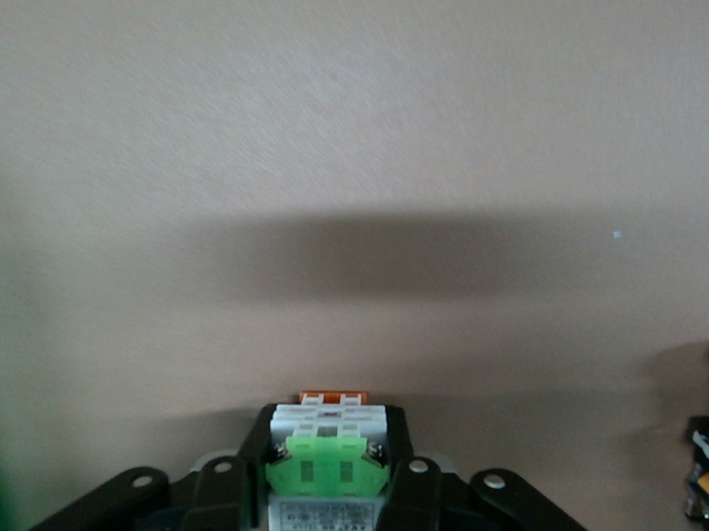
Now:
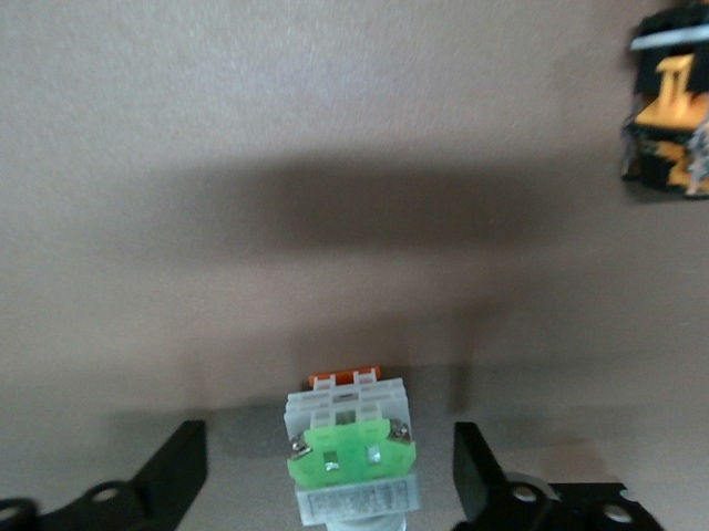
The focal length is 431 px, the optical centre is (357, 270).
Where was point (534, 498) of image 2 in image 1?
on the gripper
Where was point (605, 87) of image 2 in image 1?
[672, 448]
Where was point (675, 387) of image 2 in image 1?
out of view
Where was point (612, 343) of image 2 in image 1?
out of view
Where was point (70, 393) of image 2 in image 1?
out of view
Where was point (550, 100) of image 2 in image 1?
[628, 453]
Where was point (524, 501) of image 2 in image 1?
on the gripper
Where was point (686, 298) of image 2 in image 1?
out of view
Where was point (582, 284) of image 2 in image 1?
out of view
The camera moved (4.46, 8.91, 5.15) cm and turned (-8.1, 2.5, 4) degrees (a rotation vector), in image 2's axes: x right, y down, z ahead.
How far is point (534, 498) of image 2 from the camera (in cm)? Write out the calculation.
In image 1: it moves with the camera, so can't triangulate
Depth: about 10.2 cm
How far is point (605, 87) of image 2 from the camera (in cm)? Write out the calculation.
In image 1: (672, 448)
Lens distortion: small
Corrected for the turn = (672, 448) rotated by (8.1, -2.5, -4) degrees = (640, 356)
Disparity in y = 356 - 87 = 269 px
Pixels from centre = 356 - 270 = 86 px
Depth = (focal length * move down - pixels from centre * move ahead) / disparity = (431 * 8.91 - 86 * 5.15) / 269 = (3840.21 - 442.9) / 269 = 3397.31 / 269 = 12.6 cm
